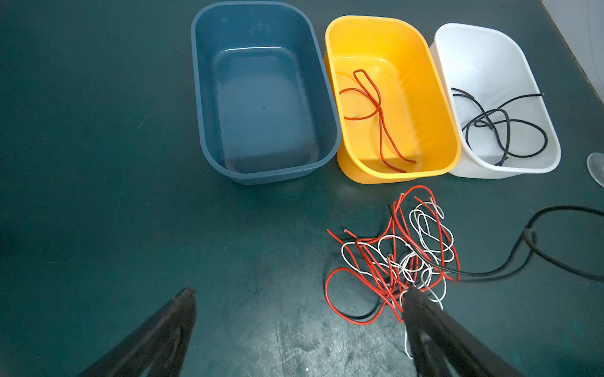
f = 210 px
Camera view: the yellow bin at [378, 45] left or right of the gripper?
Right.
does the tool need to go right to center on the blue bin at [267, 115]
No.
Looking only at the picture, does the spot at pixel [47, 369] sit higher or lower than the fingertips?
Lower.
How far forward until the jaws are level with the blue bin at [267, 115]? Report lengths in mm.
266 millimetres.
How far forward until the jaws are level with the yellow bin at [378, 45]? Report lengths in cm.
35.7 centimetres.
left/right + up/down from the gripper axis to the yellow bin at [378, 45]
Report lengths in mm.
136 millimetres to the right; 122 millimetres up.
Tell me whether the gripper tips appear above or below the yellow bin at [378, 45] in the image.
Below.
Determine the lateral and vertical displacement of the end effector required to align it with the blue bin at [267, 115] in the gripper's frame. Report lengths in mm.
48 millimetres to the left; 29 millimetres up.
